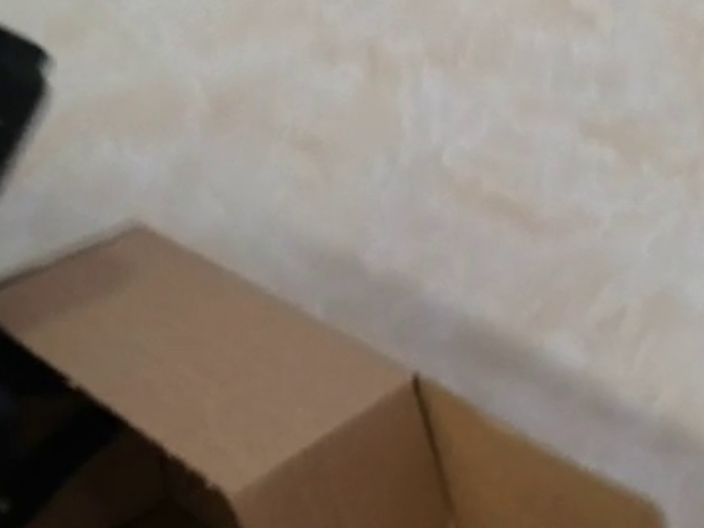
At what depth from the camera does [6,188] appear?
18.32 inches

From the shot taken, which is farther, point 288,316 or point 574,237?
point 574,237

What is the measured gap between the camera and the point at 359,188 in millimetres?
404

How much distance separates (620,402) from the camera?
315 millimetres

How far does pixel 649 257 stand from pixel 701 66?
0.10 meters

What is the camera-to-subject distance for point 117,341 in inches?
9.37

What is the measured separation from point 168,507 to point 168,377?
0.12m

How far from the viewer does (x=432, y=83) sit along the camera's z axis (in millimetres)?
431

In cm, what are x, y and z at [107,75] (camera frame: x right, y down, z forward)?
(-12.3, -9.4, 49.8)

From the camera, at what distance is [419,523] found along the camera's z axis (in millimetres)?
230

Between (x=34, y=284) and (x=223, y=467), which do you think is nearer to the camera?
(x=223, y=467)

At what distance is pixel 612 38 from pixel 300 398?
26.7cm

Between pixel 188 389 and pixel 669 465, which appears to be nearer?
pixel 188 389

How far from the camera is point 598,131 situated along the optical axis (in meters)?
0.39

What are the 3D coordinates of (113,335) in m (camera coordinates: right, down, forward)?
(-0.057, 0.017, 0.240)

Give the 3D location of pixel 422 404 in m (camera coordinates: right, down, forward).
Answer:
(0.016, 0.032, 0.230)

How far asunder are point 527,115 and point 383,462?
221mm

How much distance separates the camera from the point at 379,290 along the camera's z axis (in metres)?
0.37

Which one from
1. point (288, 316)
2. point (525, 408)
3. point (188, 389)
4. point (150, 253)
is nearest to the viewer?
point (188, 389)

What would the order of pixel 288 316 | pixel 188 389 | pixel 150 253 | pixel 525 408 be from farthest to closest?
pixel 525 408 → pixel 150 253 → pixel 288 316 → pixel 188 389

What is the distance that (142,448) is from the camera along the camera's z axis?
0.32 m

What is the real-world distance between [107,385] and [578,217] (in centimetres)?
20.4

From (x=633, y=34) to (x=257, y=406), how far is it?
27.8 centimetres
